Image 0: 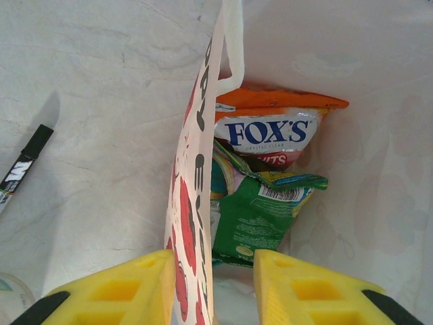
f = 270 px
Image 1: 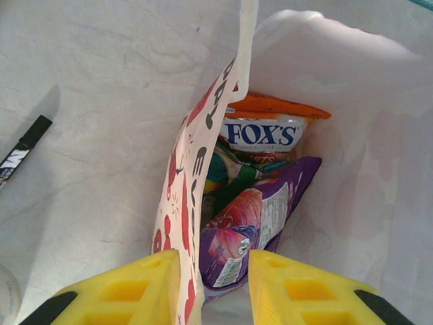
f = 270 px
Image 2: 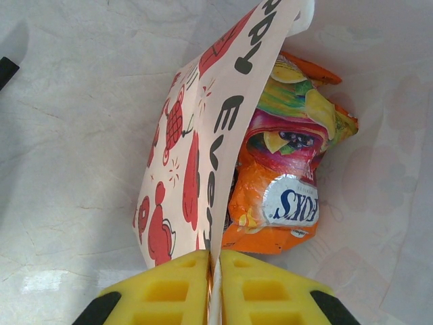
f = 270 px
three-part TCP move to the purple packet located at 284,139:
right by 46 millimeters, up by 11 millimeters, forward by 93 millimeters
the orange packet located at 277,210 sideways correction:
right by 38 millimeters
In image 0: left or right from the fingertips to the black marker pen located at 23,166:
left
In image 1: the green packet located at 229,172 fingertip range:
162 millimeters
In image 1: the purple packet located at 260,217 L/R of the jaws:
right
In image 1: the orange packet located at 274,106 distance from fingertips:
184 millimeters
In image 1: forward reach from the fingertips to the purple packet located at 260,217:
91 millimeters
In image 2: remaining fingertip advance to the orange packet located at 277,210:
62 millimeters
